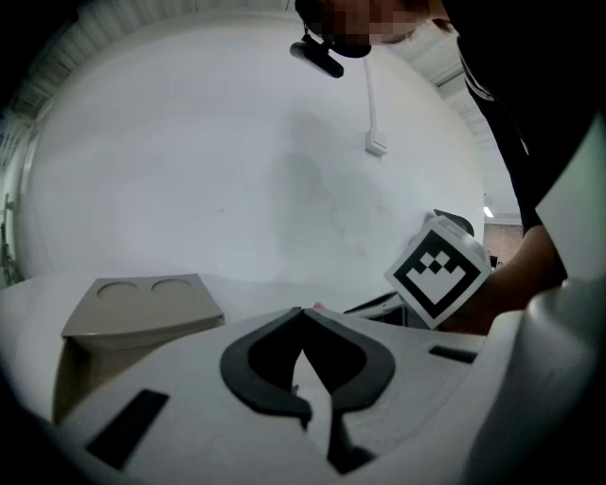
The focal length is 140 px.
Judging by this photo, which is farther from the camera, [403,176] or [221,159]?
[403,176]

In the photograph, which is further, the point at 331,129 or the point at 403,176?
the point at 403,176

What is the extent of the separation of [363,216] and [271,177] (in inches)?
14.65

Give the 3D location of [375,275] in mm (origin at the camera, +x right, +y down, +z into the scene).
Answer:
(336, 155, 589)

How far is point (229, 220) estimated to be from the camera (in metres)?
0.43

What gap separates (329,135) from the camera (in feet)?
1.48

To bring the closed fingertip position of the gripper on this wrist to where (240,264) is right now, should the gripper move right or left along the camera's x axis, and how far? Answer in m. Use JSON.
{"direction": "left", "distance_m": 0.209}

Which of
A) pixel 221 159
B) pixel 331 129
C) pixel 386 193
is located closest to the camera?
pixel 221 159

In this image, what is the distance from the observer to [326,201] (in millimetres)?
489

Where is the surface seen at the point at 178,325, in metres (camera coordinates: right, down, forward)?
(-0.180, 0.125, 0.153)

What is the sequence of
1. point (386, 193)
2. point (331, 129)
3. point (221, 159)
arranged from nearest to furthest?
point (221, 159) < point (331, 129) < point (386, 193)

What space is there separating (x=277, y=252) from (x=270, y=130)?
0.42m

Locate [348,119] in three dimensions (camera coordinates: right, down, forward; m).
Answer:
(0.194, -0.487, 0.456)

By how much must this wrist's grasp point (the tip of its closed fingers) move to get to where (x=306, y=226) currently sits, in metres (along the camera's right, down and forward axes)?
(0.012, -0.101, 0.377)

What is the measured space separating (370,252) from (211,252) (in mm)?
608

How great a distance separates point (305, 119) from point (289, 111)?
6.6cm

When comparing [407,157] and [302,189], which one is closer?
[302,189]

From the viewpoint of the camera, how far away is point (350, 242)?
0.54m

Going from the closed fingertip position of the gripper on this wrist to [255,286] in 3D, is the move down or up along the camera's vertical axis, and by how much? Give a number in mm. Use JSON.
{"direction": "down", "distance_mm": 84}

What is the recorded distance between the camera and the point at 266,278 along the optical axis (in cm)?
48.0

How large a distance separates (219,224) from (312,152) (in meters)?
0.40

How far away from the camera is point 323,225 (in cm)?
50.0

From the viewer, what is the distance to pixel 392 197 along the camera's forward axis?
0.56 metres

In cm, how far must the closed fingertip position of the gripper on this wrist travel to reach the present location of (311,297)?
43.6

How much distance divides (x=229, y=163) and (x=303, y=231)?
0.33 metres

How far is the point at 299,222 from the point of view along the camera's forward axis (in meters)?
0.48

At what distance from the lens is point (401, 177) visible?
55.4 centimetres
